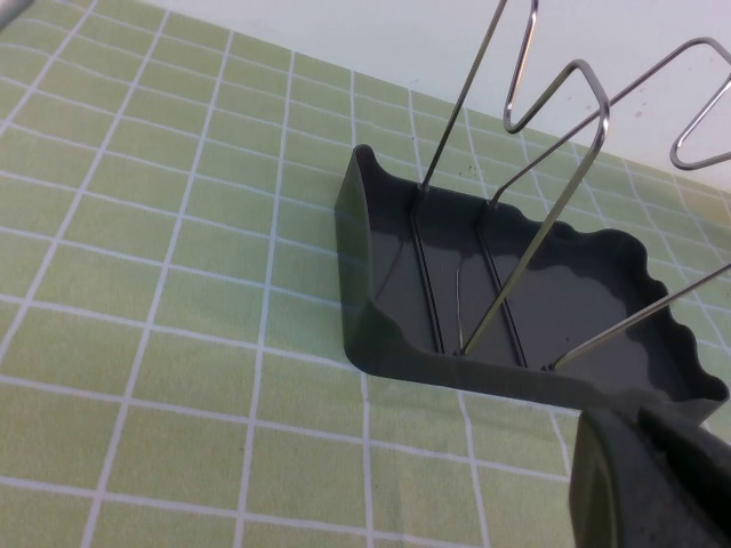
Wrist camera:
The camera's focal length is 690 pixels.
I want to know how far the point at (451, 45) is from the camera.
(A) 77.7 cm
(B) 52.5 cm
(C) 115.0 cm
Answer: (B) 52.5 cm
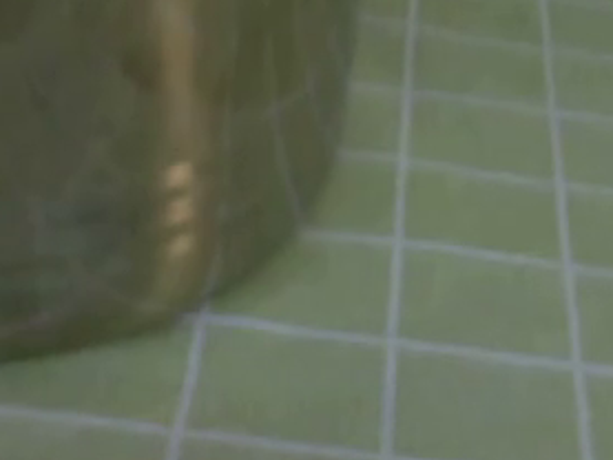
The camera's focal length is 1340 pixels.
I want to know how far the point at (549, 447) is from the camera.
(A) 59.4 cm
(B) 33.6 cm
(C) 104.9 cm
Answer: (B) 33.6 cm
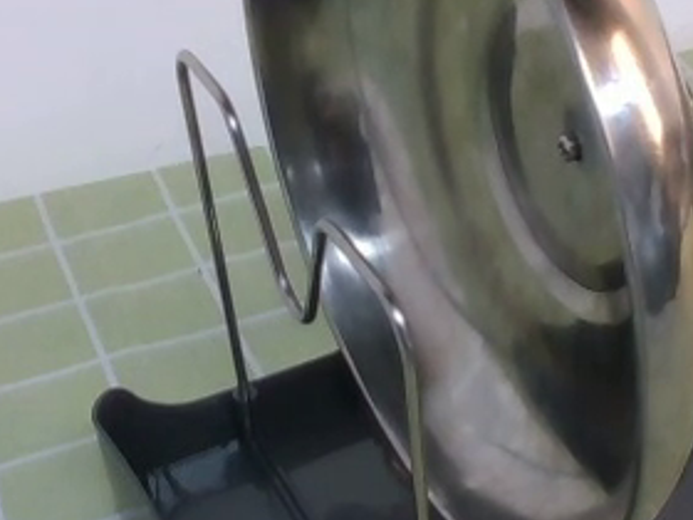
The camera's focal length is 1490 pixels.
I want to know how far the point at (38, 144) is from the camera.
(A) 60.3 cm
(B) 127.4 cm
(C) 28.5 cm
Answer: (A) 60.3 cm
